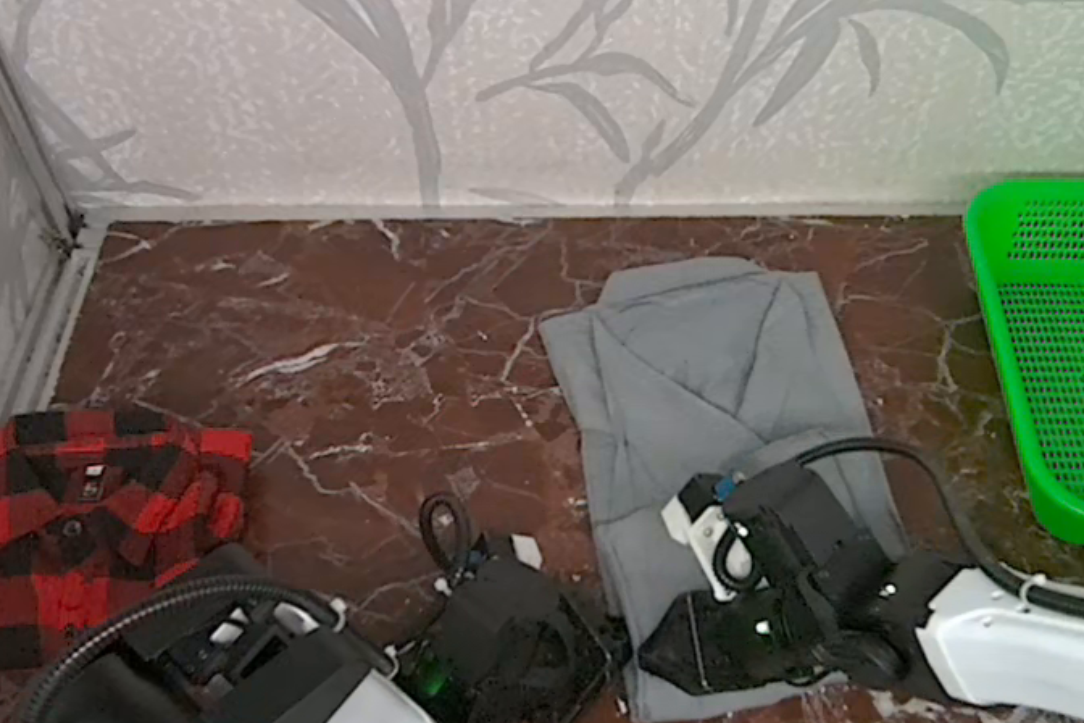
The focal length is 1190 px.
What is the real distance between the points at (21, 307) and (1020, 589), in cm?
102.6
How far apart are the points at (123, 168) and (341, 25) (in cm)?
31.2
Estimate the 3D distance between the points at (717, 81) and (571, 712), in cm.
62.5
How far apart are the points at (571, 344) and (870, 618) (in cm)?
50.7
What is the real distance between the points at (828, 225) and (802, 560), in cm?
60.7
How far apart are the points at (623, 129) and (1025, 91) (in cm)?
40.3
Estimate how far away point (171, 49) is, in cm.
113.2
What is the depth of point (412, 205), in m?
1.287
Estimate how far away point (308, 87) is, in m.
1.176
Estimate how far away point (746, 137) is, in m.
1.228
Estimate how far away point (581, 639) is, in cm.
84.1
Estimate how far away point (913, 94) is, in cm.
118.9
